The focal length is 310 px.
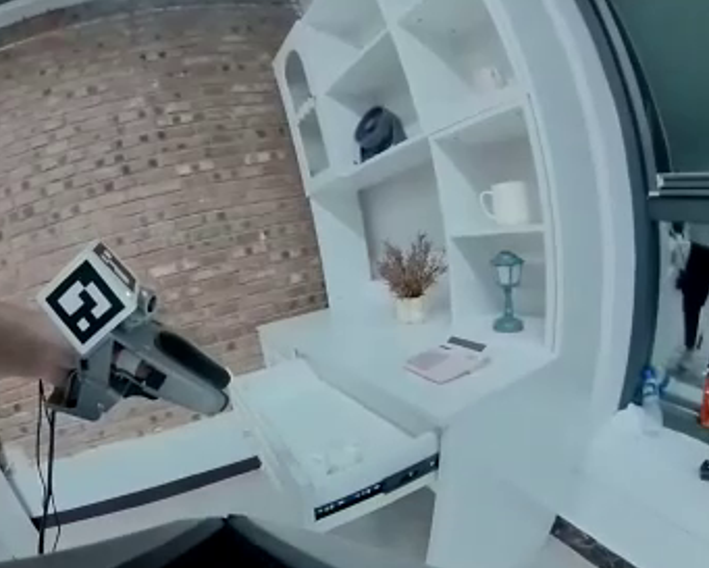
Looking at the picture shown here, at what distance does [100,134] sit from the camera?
1.056m

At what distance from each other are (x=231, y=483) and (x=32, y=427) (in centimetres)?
104.3

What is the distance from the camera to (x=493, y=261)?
809 millimetres

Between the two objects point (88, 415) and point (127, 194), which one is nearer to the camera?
point (88, 415)

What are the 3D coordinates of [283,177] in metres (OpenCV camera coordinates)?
(-0.311, -0.514, 1.515)

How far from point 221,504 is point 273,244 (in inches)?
49.62

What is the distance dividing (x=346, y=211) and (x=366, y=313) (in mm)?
541

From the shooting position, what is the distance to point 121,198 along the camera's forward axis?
1.106 m

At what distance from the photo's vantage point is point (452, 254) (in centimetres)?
88.6

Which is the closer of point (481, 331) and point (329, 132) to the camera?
point (481, 331)

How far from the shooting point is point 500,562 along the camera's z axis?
27.52 inches

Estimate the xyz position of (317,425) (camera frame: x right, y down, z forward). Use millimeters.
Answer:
(-75, 336, 712)

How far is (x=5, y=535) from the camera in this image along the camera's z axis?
1.548 feet

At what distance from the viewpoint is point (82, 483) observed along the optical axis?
0.888m

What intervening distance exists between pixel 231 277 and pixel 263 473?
3.241ft

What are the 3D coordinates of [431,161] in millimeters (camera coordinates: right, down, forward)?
(284, -435, 1196)

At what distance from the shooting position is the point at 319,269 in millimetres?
1617

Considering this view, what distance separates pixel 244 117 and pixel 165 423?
151.3 cm

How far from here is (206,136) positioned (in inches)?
51.72

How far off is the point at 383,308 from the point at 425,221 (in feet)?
1.217

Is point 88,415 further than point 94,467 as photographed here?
No
